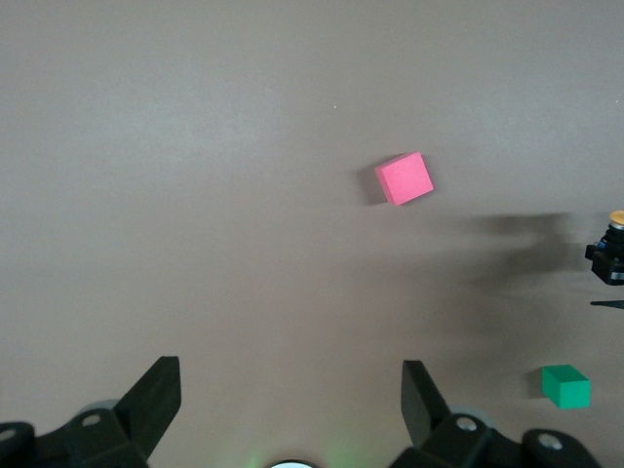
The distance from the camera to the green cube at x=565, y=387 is 24.3 in.
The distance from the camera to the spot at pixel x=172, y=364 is 5.9 in.
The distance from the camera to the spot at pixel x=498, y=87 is 22.6 in.
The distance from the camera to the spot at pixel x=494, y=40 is 22.1 in.
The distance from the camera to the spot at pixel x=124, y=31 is 22.0 in.
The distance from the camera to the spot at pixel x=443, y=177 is 23.7 in.
